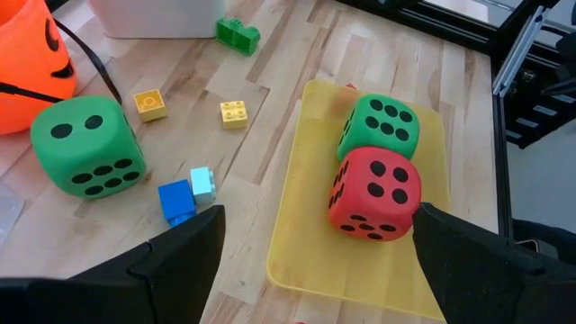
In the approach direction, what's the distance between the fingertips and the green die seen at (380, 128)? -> 23.1 centimetres
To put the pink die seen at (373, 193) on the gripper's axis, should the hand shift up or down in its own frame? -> down
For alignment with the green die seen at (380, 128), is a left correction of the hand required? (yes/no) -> no
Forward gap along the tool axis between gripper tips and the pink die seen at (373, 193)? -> 16.8 centimetres
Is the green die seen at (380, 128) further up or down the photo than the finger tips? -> up
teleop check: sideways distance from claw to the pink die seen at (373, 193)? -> 7.2 centimetres to the right
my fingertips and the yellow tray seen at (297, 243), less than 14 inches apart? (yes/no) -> yes
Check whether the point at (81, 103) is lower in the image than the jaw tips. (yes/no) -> no
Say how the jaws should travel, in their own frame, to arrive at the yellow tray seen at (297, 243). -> 0.3 centimetres to the left, 14.6 centimetres down and 19.1 centimetres forward
